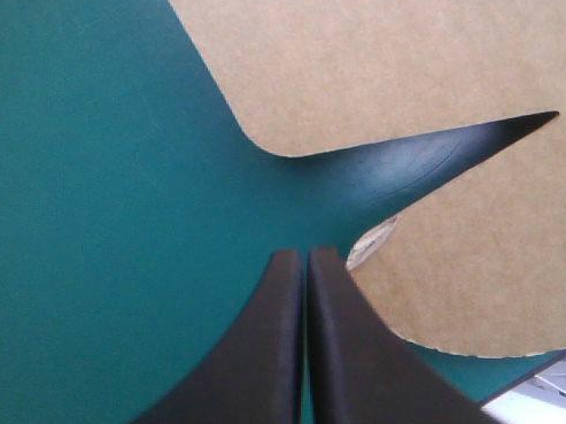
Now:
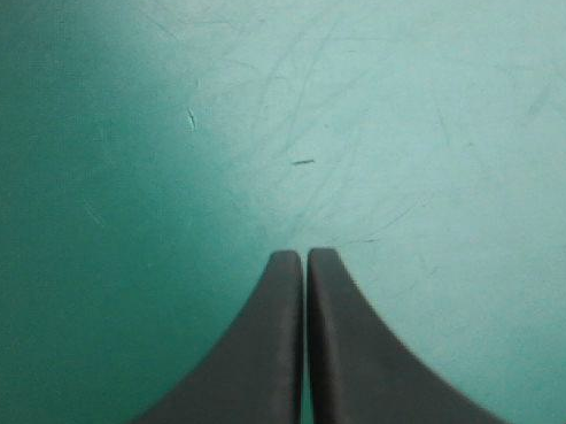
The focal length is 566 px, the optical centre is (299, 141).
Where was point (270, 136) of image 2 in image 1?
[305, 94]
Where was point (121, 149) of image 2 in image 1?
[163, 115]
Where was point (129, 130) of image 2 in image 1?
[168, 95]
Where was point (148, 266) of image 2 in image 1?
[204, 223]
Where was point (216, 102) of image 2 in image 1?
[249, 62]
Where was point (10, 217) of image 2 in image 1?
[72, 184]
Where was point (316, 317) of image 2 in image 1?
on the gripper
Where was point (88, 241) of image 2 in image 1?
[147, 203]
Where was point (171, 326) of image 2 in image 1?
[232, 274]
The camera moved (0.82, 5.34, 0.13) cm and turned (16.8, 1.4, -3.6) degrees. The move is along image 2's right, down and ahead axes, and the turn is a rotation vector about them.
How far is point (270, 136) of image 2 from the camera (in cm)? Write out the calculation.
Same point in image 1: (305, 94)
Lens distortion: small
Corrected for the turn = (305, 94) rotated by (-16.8, -1.4, 3.6) degrees = (289, 262)
Shift in y = 262 - 136 = 126 px
Pixels from centre = 262 - 141 = 121 px
Depth = (focal length · move down - pixels from centre · move ahead) / shift = (566 · 5.34 - 121 · 0.13) / 126 = (3022.44 - 15.73) / 126 = 3006.71 / 126 = 23.9 cm
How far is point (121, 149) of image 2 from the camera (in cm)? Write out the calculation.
Same point in image 1: (163, 115)
Lens distortion: small
Corrected for the turn = (163, 115) rotated by (-16.8, -1.4, 3.6) degrees = (141, 275)
Shift in y = 275 - 149 = 126 px
Pixels from centre = 275 - 141 = 134 px
Depth = (focal length · move down - pixels from centre · move ahead) / shift = (566 · 5.34 - 134 · 0.13) / 126 = (3022.44 - 17.42) / 126 = 3005.02 / 126 = 23.8 cm
